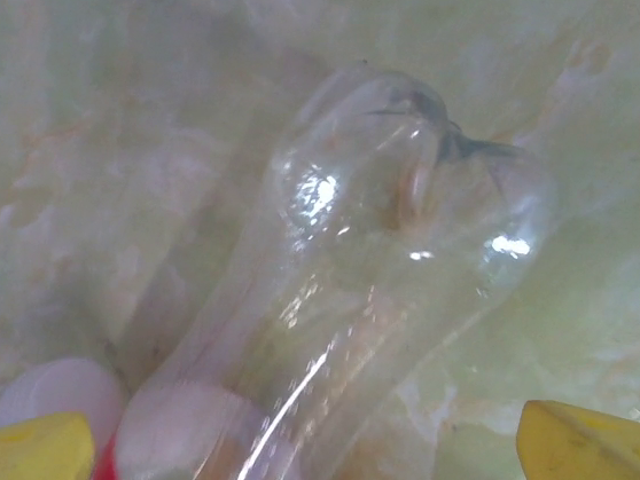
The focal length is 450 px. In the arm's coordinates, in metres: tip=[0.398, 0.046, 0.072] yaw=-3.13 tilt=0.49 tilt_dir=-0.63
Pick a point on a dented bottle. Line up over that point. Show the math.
Dented bottle: at (361, 276)
Spot straight below the gripper: (370, 342)
Offset right in the image ≈ -0.002 m
Offset up in the image ≈ 0.022 m
Image right, in the arm's axes = (cos(yaw), sin(yaw)) = (cos(-3.13), sin(-3.13)) = (-1.000, -0.012)
Image up, in the arm's axes = (-sin(yaw), cos(yaw)) = (0.012, -1.000)
Move = offset right × image right + offset up × image up = -0.002 × (-1.000, -0.012) + 0.022 × (0.012, -1.000) = (0.002, -0.022) m
Goal = tip + move = (0.398, 0.046) + (0.002, -0.022) = (0.400, 0.024) m
Distance to move = √(0.002² + (-0.022)²) = 0.022 m
Lined up before the move (within 0.02 m)? 0.022 ≥ 0.02, so no
